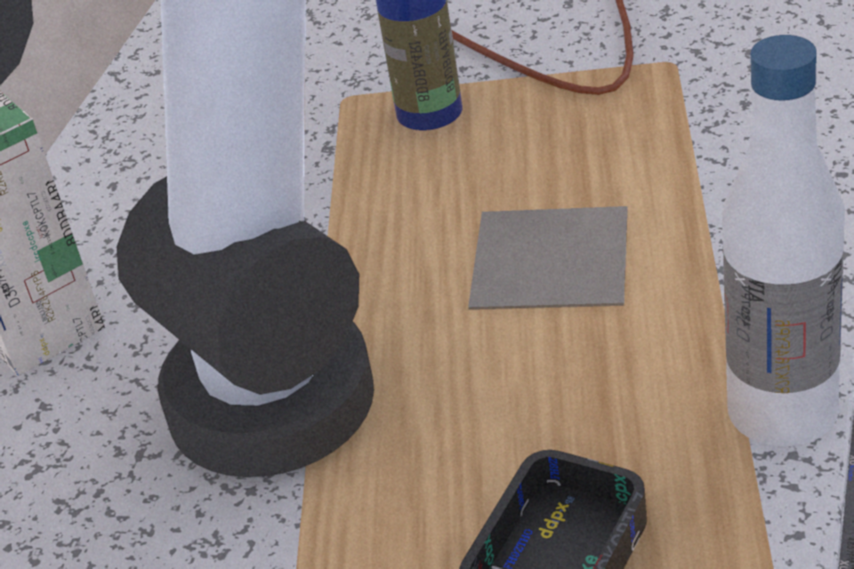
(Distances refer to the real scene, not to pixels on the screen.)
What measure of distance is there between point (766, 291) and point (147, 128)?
55.7 cm

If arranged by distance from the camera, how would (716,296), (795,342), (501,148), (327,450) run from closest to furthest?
1. (795,342)
2. (327,450)
3. (716,296)
4. (501,148)

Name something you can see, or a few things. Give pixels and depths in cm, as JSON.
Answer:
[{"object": "bottle", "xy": [783, 259], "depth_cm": 80.7}]

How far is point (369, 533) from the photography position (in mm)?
883

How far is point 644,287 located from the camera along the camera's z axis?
1.01 m

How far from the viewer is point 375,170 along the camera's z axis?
113.7 centimetres

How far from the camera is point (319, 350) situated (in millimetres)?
901

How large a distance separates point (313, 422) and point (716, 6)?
0.52 meters

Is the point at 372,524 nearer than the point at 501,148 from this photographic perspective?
Yes

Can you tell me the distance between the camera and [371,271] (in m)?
1.05

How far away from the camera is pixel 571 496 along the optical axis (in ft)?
2.89

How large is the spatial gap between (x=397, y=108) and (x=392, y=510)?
0.37m

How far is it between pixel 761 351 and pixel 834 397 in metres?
0.06

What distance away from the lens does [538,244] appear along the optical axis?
1.05 m

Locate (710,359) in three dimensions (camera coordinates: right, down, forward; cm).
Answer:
(16.3, 4.3, 95.0)

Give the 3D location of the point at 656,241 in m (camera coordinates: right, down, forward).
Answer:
(0.144, -0.027, 1.038)

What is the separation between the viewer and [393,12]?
110.8 cm
